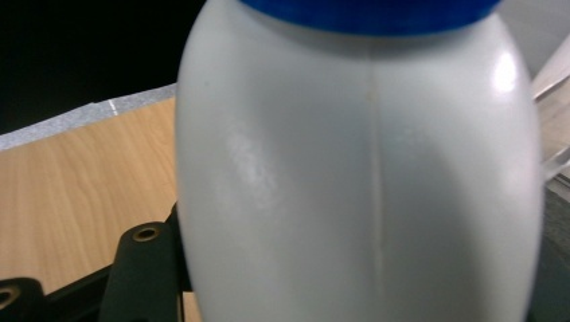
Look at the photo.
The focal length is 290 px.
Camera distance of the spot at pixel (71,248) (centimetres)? 33.5 cm
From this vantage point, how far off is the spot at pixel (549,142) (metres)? 1.383 m
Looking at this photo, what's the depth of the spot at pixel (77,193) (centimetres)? 38.4 cm
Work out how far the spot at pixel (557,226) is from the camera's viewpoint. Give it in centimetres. 108.3 cm
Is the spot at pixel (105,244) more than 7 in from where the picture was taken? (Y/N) Y
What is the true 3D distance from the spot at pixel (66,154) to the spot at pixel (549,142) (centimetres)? 185.0 cm
